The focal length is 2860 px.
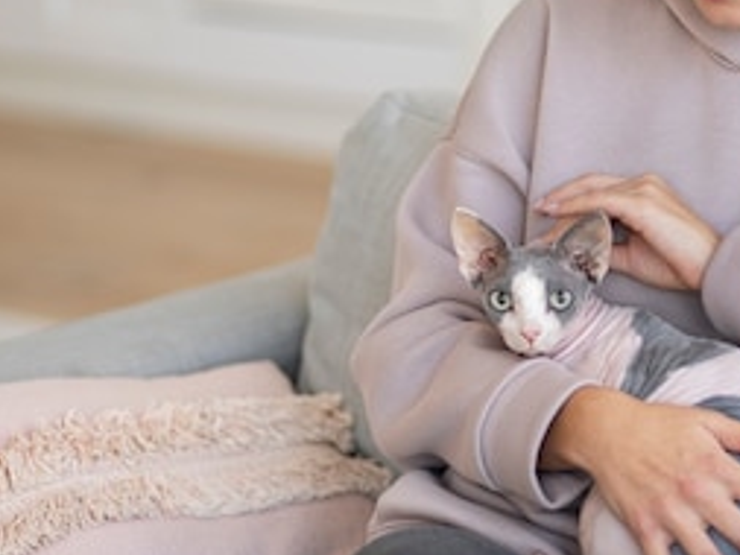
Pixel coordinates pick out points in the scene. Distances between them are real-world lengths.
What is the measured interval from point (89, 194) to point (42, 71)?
0.68 m

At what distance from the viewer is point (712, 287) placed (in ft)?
6.63

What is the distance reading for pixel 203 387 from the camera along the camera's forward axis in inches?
92.7

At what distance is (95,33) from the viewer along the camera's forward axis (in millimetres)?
5539

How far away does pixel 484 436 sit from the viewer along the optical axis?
2010 millimetres

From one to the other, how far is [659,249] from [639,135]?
125 mm

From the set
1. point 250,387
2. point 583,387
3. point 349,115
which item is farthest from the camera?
point 349,115

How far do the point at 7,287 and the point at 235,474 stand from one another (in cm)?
234

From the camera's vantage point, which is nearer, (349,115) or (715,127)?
(715,127)

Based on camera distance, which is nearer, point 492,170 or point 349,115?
point 492,170

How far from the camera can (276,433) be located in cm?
230

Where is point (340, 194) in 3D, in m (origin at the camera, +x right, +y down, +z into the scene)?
(-0.03, -0.07, 2.48)

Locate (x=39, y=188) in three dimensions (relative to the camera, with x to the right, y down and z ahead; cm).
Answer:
(-59, -16, 518)

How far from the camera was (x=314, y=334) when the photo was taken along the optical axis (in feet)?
8.04

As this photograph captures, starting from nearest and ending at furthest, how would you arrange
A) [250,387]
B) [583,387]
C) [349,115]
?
[583,387]
[250,387]
[349,115]

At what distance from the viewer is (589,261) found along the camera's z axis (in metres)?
2.04

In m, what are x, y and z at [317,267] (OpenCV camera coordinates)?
(-0.05, -0.01, 2.48)

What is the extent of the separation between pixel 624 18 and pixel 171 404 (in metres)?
0.48

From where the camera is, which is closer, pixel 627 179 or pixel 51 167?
pixel 627 179

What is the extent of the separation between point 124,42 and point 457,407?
3.54m

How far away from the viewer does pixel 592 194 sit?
6.82 ft

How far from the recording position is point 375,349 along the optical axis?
2.15 m

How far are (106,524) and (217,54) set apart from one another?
3.23m
